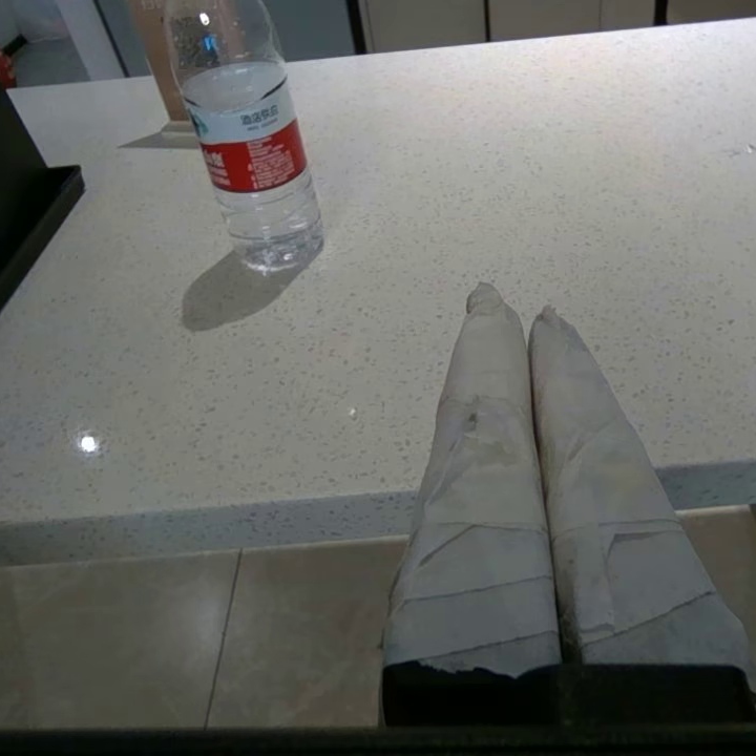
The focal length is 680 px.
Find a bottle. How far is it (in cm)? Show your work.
Location: (224, 48)
Edges: (199, 142), (295, 117)
Size in pixels = √((295 − 199)² + (142 − 117)²) = 99 px
Physical size ≈ 5.9 cm
Depth = focal length × physical size ÷ size in pixels = 680 × 5.9 ÷ 99 = 40.5 cm
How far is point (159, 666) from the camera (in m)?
1.180
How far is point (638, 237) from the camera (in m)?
0.462
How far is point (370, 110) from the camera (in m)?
0.638
